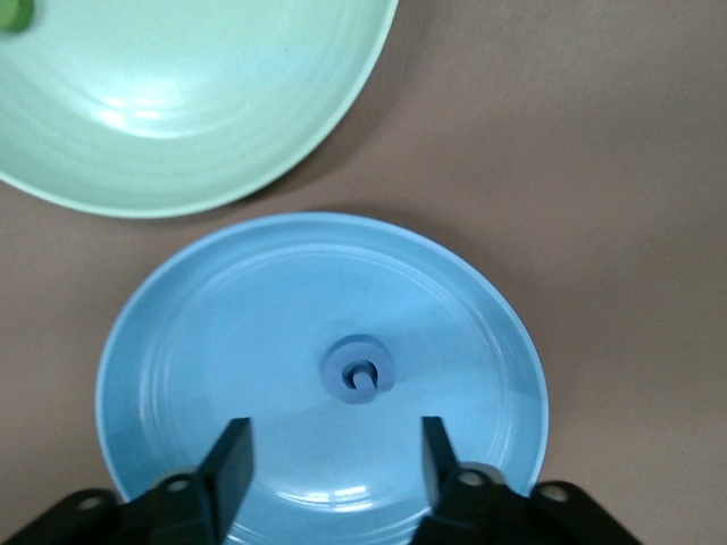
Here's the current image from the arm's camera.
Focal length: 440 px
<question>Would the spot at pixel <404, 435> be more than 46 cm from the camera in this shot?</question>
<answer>No</answer>
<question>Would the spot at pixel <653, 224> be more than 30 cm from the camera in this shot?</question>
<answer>No</answer>
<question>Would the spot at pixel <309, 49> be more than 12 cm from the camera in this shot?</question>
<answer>Yes</answer>
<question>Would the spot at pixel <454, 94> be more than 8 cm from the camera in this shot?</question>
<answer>Yes</answer>
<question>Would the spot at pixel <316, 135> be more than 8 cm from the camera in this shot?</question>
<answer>Yes</answer>
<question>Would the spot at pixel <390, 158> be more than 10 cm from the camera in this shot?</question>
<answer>Yes</answer>
